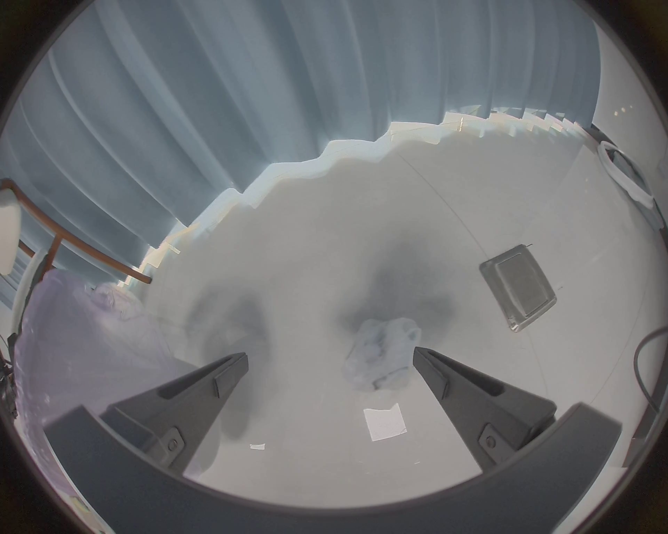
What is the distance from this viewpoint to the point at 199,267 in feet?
1.400

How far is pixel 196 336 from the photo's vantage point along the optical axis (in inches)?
12.86

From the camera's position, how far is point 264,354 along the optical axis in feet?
0.890

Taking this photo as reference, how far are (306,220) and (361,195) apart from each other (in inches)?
5.16

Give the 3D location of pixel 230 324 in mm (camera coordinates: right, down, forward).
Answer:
(-203, 113, 316)

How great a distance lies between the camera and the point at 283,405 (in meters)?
0.225

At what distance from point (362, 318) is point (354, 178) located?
32.6cm

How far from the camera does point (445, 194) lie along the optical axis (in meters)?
0.315

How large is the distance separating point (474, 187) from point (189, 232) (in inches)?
33.94

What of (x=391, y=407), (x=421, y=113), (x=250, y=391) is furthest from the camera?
(x=421, y=113)

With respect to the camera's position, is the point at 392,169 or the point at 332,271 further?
the point at 392,169

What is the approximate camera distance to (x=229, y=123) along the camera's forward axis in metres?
0.339

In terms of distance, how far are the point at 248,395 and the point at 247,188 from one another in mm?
523

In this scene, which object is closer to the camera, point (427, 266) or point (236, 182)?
point (427, 266)

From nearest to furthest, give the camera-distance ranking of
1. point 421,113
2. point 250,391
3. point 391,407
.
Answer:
point 391,407 → point 250,391 → point 421,113

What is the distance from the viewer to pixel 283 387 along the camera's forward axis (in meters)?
0.239

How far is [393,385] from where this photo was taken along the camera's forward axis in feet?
0.469

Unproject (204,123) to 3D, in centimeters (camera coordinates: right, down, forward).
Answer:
(-29.8, -33.2, 28.9)

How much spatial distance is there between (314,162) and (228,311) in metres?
0.458

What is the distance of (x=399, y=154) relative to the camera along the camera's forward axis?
411 mm

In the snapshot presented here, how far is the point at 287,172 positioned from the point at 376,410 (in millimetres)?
606

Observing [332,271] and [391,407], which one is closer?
[391,407]

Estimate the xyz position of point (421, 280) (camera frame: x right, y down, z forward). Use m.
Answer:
(0.135, 0.020, 0.258)
